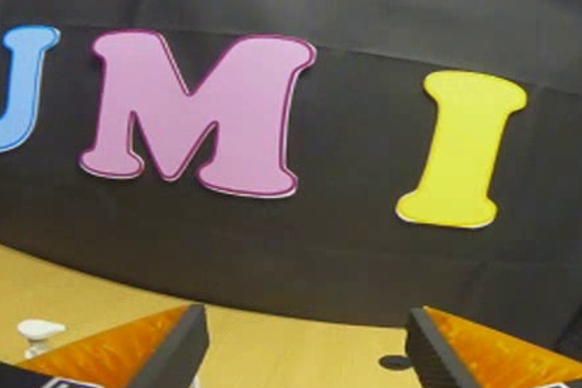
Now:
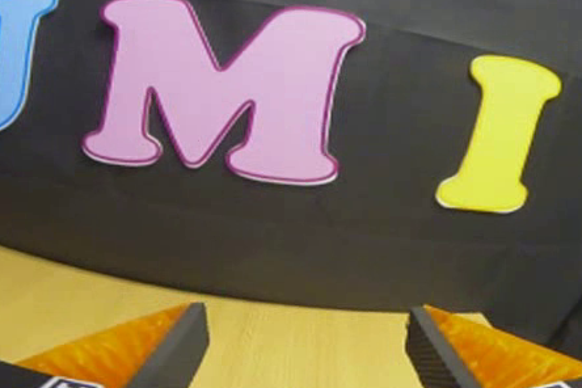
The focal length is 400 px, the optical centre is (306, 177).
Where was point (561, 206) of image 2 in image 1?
[540, 220]
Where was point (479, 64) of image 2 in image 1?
[433, 80]
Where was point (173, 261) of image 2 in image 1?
[162, 268]
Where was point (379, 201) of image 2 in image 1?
[342, 214]
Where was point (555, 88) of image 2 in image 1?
[520, 100]
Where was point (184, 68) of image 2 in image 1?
[159, 94]
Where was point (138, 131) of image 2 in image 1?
[123, 149]
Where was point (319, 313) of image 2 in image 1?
[292, 324]
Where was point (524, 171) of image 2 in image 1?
[491, 185]
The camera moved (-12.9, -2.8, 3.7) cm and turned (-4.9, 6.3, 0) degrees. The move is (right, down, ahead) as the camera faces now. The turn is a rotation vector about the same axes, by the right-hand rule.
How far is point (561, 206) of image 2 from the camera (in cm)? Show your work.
In image 1: (540, 220)
Lens distortion: too large to triangulate
Estimated depth ≈ 63.1 cm
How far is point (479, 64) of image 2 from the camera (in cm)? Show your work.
In image 1: (433, 80)
Lens distortion: too large to triangulate
Estimated depth ≈ 54.0 cm
